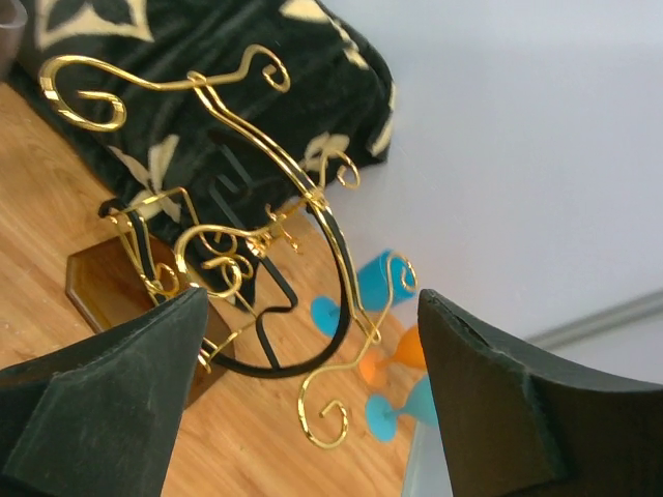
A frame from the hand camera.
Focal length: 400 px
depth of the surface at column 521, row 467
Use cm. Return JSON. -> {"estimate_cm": 7.2}
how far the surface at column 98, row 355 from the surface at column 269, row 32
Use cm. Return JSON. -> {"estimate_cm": 44.0}
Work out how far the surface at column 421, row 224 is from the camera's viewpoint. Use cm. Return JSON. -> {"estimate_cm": 72.9}
